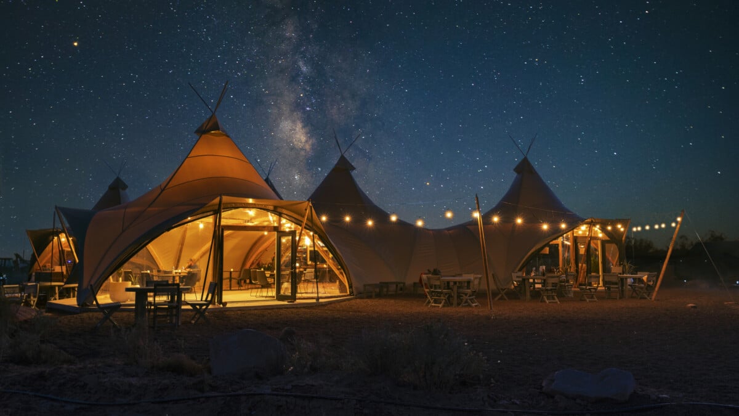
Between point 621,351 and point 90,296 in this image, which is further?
point 90,296

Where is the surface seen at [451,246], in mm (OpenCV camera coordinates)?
(2773, 1319, 18406)

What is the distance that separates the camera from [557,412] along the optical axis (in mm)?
3670

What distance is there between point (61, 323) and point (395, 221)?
11.1 meters

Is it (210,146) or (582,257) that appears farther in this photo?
(582,257)

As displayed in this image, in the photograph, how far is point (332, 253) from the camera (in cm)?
1472

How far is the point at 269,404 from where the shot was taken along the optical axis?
3.77 metres

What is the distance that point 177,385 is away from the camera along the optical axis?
14.2 ft

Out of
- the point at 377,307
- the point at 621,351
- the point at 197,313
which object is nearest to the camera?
the point at 621,351

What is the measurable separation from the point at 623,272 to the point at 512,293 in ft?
12.4

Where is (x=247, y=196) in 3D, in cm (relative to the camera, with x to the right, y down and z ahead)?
(-285, -27, 1270)

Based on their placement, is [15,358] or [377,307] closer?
[15,358]

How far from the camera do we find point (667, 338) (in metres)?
7.38

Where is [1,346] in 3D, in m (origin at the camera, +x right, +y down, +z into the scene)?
(-3.94, 1.48, 5.79)

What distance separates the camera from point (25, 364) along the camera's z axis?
541 centimetres

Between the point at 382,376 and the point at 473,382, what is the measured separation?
0.78 metres

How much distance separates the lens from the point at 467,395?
410cm

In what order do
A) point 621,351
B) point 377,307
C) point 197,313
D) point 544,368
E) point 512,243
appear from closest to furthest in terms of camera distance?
point 544,368 < point 621,351 < point 197,313 < point 377,307 < point 512,243

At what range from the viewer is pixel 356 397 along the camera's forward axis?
152 inches

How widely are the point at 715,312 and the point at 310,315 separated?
807cm

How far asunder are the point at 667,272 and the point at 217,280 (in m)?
20.3

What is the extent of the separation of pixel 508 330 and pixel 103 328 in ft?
20.4

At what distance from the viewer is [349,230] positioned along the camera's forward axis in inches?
674
